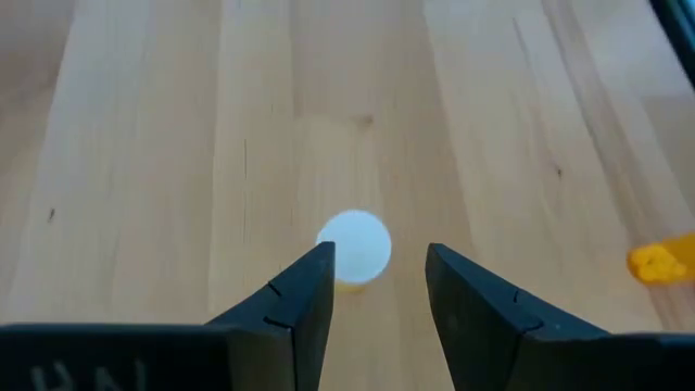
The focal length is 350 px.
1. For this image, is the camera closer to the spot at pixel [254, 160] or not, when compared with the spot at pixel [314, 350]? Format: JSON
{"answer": false}
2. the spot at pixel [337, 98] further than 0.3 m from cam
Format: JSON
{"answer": false}
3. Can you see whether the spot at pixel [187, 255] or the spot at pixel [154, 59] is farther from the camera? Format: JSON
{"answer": "spot at pixel [154, 59]"}
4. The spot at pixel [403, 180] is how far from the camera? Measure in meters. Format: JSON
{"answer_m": 0.208}
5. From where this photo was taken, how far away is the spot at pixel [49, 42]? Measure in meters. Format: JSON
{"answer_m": 0.222}
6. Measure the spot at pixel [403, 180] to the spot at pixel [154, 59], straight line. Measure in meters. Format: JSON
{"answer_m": 0.177}
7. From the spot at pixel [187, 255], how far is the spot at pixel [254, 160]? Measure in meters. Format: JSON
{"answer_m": 0.064}
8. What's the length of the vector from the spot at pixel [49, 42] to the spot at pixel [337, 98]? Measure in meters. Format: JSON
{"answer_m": 0.187}
